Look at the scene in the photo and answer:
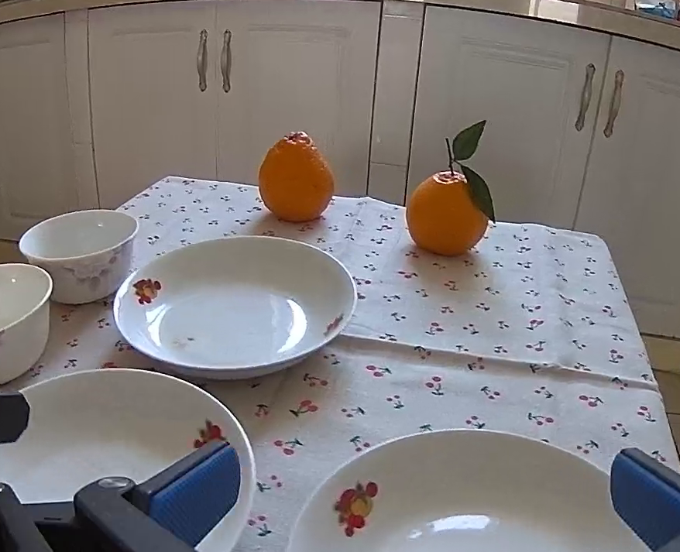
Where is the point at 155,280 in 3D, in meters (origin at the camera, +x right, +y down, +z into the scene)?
(-0.154, 0.002, 0.462)

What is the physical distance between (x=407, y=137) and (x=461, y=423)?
95.7cm

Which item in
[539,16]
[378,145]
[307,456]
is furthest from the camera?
[378,145]

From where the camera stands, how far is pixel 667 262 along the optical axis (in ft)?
3.883

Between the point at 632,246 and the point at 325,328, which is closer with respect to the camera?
the point at 325,328

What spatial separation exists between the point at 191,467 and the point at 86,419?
0.834 ft

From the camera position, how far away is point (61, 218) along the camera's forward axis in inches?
19.68

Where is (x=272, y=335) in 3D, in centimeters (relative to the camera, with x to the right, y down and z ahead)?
(-5.2, 4.5, 43.7)

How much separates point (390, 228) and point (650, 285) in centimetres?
89.5

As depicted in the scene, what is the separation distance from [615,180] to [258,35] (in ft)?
2.778

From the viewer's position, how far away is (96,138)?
1425 millimetres

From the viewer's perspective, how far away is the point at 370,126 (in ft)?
4.063

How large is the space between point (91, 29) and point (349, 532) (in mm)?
1428

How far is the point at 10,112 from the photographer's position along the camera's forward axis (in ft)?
4.778

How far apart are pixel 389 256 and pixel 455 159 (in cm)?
11.6

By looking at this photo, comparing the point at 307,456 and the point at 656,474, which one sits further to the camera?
the point at 307,456

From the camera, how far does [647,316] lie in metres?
1.257

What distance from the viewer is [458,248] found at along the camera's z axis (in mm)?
563

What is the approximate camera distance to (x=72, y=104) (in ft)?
4.577

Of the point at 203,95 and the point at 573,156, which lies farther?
the point at 203,95

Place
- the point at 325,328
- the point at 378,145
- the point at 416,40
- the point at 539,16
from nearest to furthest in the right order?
1. the point at 325,328
2. the point at 539,16
3. the point at 416,40
4. the point at 378,145

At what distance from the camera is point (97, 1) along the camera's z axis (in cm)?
121.7

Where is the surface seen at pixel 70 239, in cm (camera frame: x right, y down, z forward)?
(-25.5, -3.7, 50.0)
